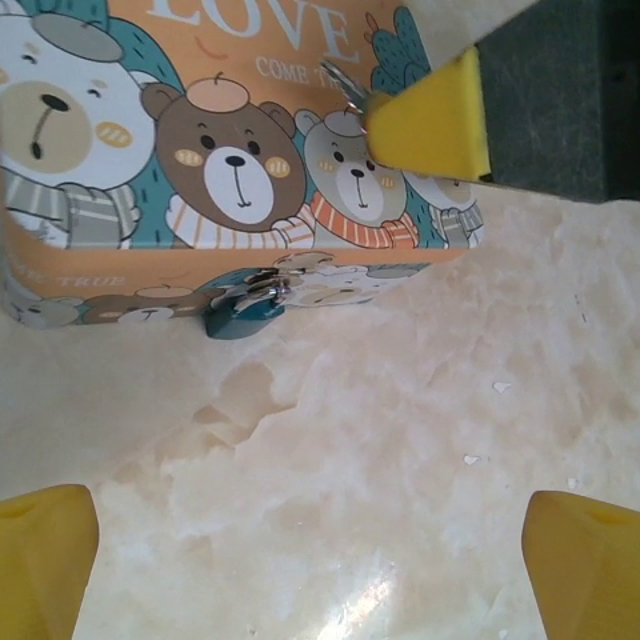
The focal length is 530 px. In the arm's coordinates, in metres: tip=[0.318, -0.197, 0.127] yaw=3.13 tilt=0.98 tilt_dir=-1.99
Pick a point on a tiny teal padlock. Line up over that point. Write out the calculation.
Tiny teal padlock: pixel (242, 319)
Spot straight below the gripper: (143, 532)
Error right in the image ≈ 0.020 m
Error up in the image ≈ 0.076 m
Image right, in the arm's axes = (cos(yaw), sin(yaw)) = (cos(3.13), sin(3.13)) = (-1.000, 0.012)
Image up, in the arm's axes = (-sin(yaw), cos(yaw)) = (-0.012, -1.000)
Move = error right · image right + error up · image up = 0.020 · (-1.000, 0.012) + 0.076 · (-0.012, -1.000) = (-0.021, -0.076) m
Goal = tip + move = (0.318, -0.197) + (-0.021, -0.076) = (0.297, -0.273) m
Length of the move = √((-0.021)² + (-0.076)²) = 0.079 m
Lined up already (within 0.02 m)? 0.079 ≥ 0.02, so no
